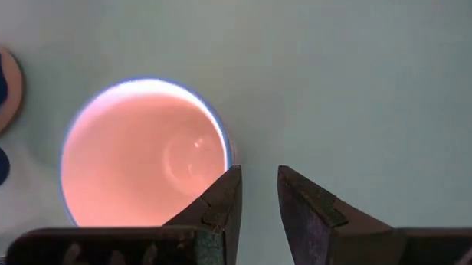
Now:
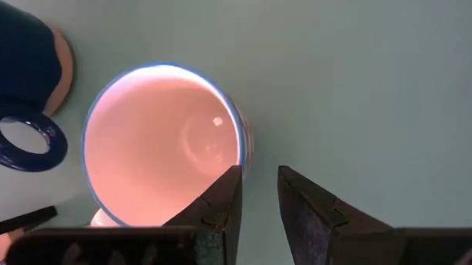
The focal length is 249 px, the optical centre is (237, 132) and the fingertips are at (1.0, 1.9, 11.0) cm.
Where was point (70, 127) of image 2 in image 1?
[16, 150]
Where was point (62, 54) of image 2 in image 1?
[9, 71]
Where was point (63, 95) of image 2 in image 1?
[8, 116]
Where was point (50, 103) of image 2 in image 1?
out of view
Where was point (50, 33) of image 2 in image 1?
out of view
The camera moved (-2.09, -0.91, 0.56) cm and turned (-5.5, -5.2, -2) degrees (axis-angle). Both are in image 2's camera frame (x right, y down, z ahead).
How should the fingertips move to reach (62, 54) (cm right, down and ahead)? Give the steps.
In image 1: (9, 71)
Lens distortion: small
Without the rotation = (9, 71) rotated by (5.5, 5.2, 2) degrees = (44, 43)
Shift in x = 44 - 62 = -18 px
Pixels from centre = 44 - 237 = -193 px
Depth = (focal length × move right - pixels from centre × move ahead) / shift = (249 × (-2.09) - (-193) × 0.56) / (-18) = (-520.41 - (-108.08)) / (-18) = -412.33 / (-18) = 22.9 cm
Right of the camera ≈ -16.3 cm
Down from the camera ≈ -7.3 cm
Offset = (right, down, depth) - fingertips = (-16.3, -7.3, 22.9) - (1.0, 1.9, 11.0) = (-17.3, -9.2, 11.9) cm
Between the fingers? no
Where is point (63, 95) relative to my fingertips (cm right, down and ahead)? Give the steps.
In image 1: (8, 116)
Lens distortion: small
Without the rotation = (8, 116) rotated by (5.5, 5.2, 2) degrees = (45, 87)
Shift in x = 45 - 63 = -18 px
Pixels from centre = 45 - 237 = -192 px
Depth = (focal length × move right - pixels from centre × move ahead) / shift = (249 × (-2.09) - (-192) × 0.56) / (-18) = (-520.41 - (-107.52)) / (-18) = -412.89 / (-18) = 22.9 cm
Right of the camera ≈ -16.2 cm
Down from the camera ≈ -3.5 cm
Offset = (right, down, depth) - fingertips = (-16.2, -3.5, 22.9) - (1.0, 1.9, 11.0) = (-17.2, -5.4, 11.9) cm
Between the fingers? no
